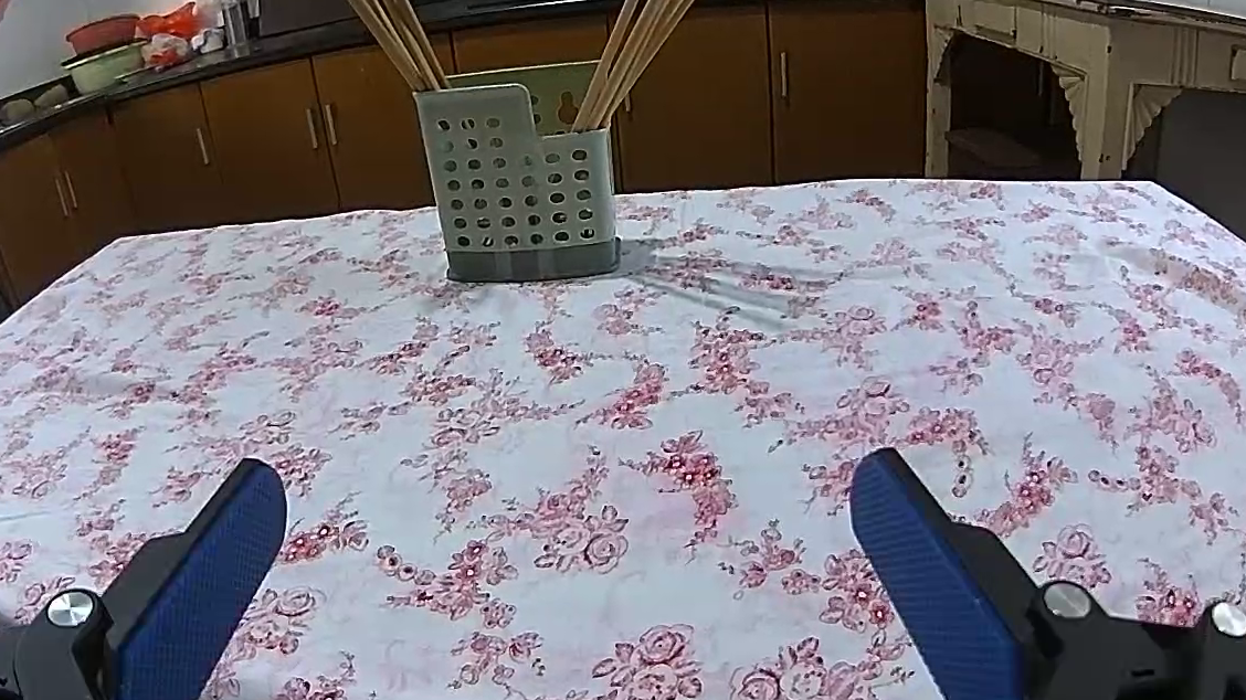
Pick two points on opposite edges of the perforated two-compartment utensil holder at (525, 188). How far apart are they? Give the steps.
Physical size ≈ 12.7 cm
Edge pixels: (432, 186), (611, 164)
Size in pixels = √((611 - 432)² + (186 - 164)²) = 180 px
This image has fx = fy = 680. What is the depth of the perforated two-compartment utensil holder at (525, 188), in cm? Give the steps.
Distance = focal length · physical size / size in pixels = 680 · 12.7 / 180 = 48.0 cm
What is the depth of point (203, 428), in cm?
35.5
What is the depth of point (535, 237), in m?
0.482
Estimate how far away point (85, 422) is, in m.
0.362
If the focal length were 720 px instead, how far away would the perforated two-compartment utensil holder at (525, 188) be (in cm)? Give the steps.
Distance = focal length · physical size / size in pixels = 720 · 12.7 / 180 = 50.8 cm
